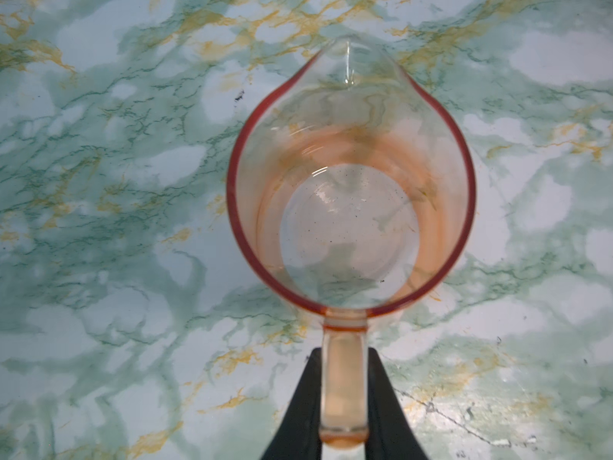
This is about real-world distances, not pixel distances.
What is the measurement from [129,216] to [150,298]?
5.4 centimetres

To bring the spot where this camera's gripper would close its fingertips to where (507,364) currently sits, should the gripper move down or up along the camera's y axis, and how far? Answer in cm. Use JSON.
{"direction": "down", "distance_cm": 3.0}

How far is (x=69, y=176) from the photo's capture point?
0.666 feet

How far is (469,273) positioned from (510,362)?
5.2cm

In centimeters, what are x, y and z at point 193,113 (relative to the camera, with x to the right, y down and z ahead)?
(-7.8, -7.8, 18.9)

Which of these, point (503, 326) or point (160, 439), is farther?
point (160, 439)

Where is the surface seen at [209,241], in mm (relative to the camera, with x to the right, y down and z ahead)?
(-62, 6, 181)

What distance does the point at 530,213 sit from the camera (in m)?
0.143

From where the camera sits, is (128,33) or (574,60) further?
(128,33)

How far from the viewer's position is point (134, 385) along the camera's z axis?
0.605 feet

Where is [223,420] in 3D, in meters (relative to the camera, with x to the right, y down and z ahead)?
(-0.049, 0.107, 0.173)

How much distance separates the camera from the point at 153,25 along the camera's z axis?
20.0 cm

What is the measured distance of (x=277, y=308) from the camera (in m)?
0.170

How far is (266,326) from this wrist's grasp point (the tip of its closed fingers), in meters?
0.084

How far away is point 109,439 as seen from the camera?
0.185 metres

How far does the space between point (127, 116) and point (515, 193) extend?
0.269 metres

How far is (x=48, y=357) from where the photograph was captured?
196mm

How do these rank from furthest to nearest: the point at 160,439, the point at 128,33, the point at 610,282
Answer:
the point at 128,33 > the point at 160,439 > the point at 610,282

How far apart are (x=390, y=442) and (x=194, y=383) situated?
0.152m

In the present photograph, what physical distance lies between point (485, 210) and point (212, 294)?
0.182 metres

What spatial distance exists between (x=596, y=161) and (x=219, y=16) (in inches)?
10.83

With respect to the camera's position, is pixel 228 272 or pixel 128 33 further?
pixel 128 33

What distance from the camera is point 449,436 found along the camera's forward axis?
0.482ft

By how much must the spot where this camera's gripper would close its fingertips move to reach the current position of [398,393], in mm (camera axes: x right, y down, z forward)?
(43, 47, 57)

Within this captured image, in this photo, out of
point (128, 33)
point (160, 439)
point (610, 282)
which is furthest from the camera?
point (128, 33)

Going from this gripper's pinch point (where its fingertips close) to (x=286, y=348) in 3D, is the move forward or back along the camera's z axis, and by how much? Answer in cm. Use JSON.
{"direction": "forward", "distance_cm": 7.2}

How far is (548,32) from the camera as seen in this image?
146 millimetres
